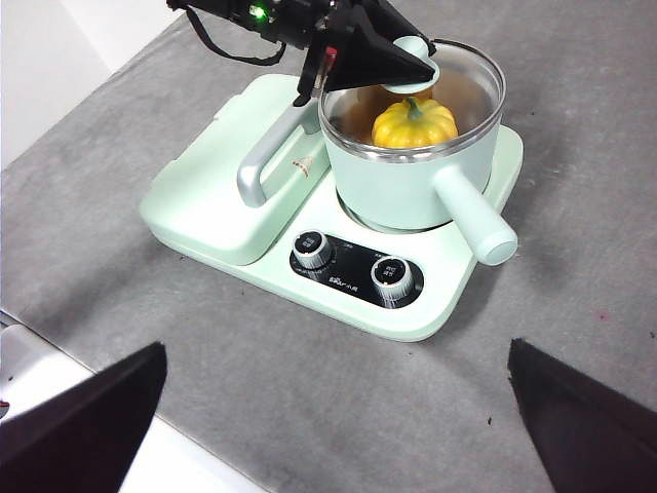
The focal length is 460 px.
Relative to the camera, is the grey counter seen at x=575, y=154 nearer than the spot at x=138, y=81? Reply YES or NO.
YES.
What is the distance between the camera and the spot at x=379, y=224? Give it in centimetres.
42.5 cm.
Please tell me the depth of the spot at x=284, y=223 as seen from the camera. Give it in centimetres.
46.6 cm.
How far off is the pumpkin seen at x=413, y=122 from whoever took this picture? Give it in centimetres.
42.3 cm.
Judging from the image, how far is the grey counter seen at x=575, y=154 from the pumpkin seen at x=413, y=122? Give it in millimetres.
204 mm.
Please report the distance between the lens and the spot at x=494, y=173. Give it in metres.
0.443 m.
